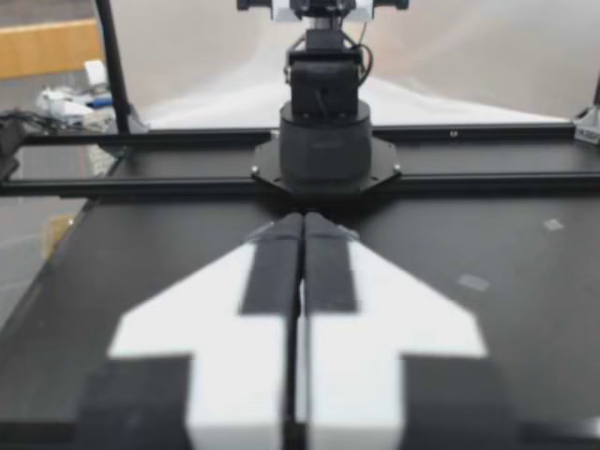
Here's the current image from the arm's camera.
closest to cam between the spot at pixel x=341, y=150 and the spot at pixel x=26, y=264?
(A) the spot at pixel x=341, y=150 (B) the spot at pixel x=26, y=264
A
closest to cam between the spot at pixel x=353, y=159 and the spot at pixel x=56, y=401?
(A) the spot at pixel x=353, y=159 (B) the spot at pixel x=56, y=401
B
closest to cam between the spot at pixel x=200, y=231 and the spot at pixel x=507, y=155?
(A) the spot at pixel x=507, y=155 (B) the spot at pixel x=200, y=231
B
